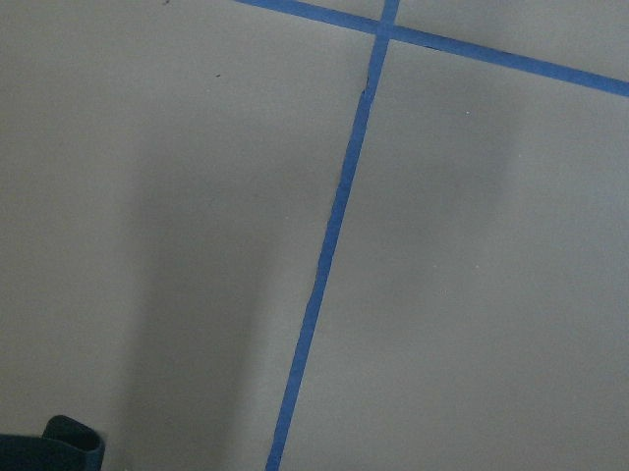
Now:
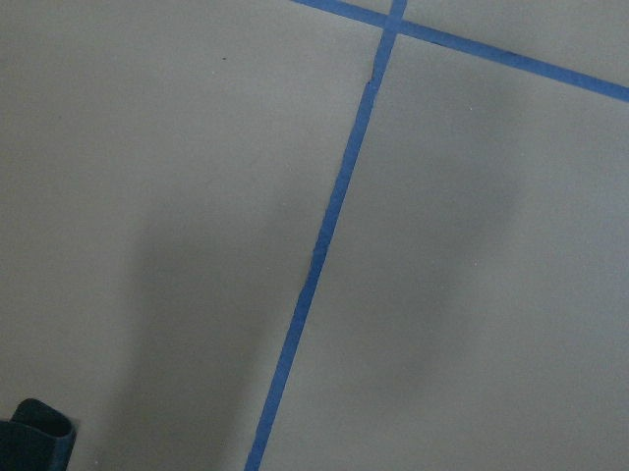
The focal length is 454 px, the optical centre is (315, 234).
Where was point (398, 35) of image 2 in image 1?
[391, 41]
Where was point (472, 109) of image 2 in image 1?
[468, 112]
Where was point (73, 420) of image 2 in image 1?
[100, 433]
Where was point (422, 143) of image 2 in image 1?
[419, 150]
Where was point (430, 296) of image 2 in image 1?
[434, 300]
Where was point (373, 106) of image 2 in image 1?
[369, 115]
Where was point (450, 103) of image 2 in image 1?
[446, 108]
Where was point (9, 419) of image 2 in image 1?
[40, 435]
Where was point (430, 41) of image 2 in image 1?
[424, 45]
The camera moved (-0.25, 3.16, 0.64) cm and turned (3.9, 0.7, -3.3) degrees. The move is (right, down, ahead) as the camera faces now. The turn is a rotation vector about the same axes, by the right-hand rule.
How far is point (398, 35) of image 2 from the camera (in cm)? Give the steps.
In image 1: (391, 41)
Lens distortion: small
Without the rotation = (391, 41) rotated by (-3.9, -0.7, 3.3) degrees = (393, 81)
Disparity in y = 81 − 35 = 46 px
Pixels from centre = 81 − 234 = -153 px
Depth = (focal length × move down − pixels from centre × move ahead) ÷ disparity = (454 × 3.16 − (-153) × 0.64) ÷ 46 = (1434.64 − (-97.92)) ÷ 46 = 1532.56 ÷ 46 = 33.3 cm
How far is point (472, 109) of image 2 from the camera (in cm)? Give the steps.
In image 1: (468, 112)
Lens distortion: small
Without the rotation = (468, 112) rotated by (-3.9, -0.7, 3.3) degrees = (465, 154)
Disparity in y = 154 − 109 = 45 px
Pixels from centre = 154 − 234 = -80 px
Depth = (focal length × move down − pixels from centre × move ahead) ÷ disparity = (454 × 3.16 − (-80) × 0.64) ÷ 45 = (1434.64 − (-51.2)) ÷ 45 = 1485.84 ÷ 45 = 33.0 cm
